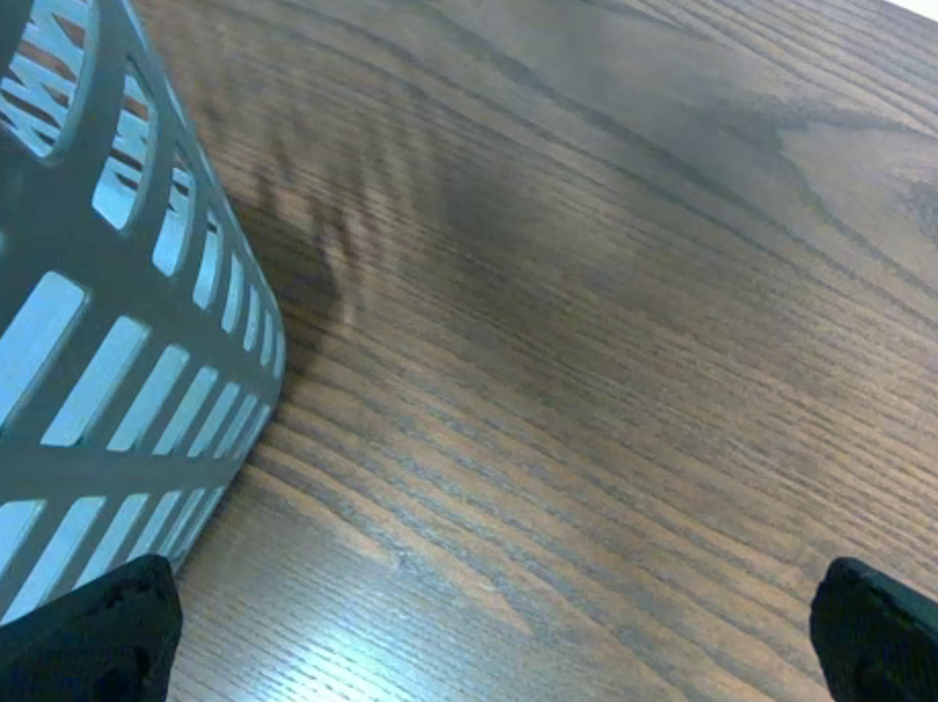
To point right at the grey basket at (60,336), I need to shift 6.4 cm left and 3.2 cm up.
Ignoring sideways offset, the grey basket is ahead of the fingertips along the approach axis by 1.9 cm.
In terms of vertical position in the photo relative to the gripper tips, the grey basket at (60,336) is further up.
